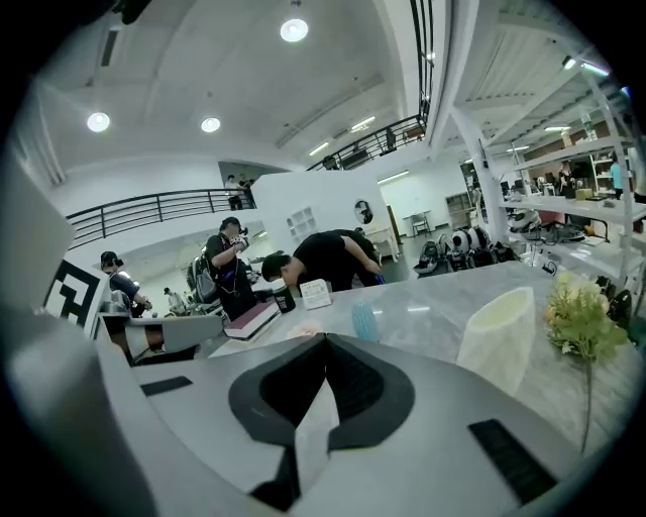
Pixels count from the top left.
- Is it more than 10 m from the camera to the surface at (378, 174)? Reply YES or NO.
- NO
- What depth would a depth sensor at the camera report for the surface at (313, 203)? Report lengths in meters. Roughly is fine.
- roughly 3.8 m
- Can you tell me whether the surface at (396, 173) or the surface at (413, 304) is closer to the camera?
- the surface at (413, 304)
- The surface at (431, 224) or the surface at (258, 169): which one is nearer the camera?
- the surface at (431, 224)
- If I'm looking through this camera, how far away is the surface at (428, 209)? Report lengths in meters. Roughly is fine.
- roughly 4.7 m
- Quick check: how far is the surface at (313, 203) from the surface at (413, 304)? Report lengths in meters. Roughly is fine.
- roughly 3.8 m
